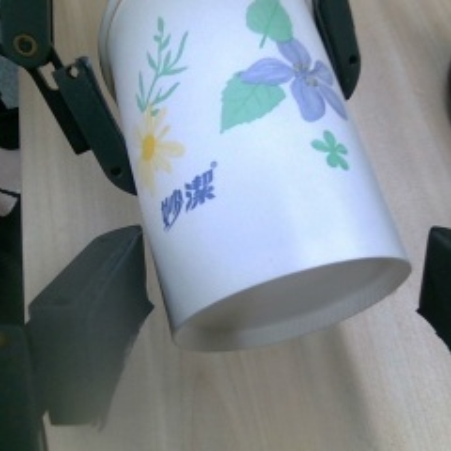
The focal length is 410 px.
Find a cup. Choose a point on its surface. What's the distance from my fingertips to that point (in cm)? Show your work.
Where the fingertips would meet: pixel (279, 256), depth ≈ 11.2 cm
Cup: pixel (273, 241), depth ≈ 7.0 cm
Ahead = object depth - fingertip depth = 7.0 - 11.2 = -4.2 cm
Right of the fingertips ≈ -0.4 cm
Down from the fingertips ≈ -0.6 cm
Straight-line distance = √(ahead² + right² + down²) = √((-4.2)² + (-0.4)² + (-0.6)²) = 4.3 cm
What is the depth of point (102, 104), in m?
0.104
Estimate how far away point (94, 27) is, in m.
0.214
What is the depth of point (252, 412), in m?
0.152
